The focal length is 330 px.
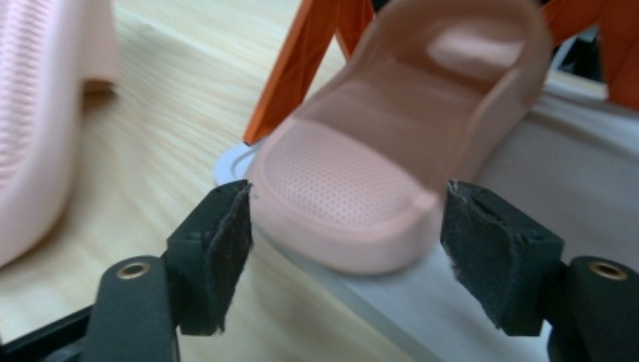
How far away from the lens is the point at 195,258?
6.6 centimetres

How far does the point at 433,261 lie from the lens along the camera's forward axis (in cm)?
14.0

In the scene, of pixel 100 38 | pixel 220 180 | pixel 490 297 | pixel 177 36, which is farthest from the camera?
pixel 177 36

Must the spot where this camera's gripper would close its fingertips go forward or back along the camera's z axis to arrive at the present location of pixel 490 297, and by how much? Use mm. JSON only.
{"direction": "back", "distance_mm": 38}

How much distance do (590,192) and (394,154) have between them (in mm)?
124

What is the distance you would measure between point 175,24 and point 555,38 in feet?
1.13

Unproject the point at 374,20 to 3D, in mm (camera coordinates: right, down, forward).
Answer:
(31, -90, 183)

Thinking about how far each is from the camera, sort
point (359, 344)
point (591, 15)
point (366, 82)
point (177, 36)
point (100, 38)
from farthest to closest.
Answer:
point (177, 36) → point (591, 15) → point (100, 38) → point (366, 82) → point (359, 344)

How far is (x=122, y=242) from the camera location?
0.489 feet

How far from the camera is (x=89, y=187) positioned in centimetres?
17.1

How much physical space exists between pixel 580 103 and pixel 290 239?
0.836ft

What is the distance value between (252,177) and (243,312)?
0.05 m

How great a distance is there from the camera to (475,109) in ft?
0.53

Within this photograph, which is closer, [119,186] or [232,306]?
[232,306]

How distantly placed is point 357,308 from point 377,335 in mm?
12

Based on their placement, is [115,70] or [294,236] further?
[115,70]

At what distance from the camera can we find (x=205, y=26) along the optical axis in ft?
1.11

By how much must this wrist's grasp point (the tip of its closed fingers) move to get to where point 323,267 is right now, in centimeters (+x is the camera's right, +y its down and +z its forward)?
(-0.7, 2.9, 2.2)

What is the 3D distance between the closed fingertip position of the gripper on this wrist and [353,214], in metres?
0.009

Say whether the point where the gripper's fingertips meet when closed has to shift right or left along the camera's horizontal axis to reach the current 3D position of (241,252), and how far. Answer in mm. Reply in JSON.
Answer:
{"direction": "left", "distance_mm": 29}

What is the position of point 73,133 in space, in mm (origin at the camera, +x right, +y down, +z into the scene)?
(-112, -21, 148)

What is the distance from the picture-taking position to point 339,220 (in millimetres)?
117

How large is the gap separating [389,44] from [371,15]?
0.108 ft

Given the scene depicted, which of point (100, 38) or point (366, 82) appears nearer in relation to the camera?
point (366, 82)

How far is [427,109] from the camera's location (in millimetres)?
170

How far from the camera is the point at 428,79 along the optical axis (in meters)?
0.20

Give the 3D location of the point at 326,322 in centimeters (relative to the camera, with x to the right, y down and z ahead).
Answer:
(0.3, 5.6, 12.8)
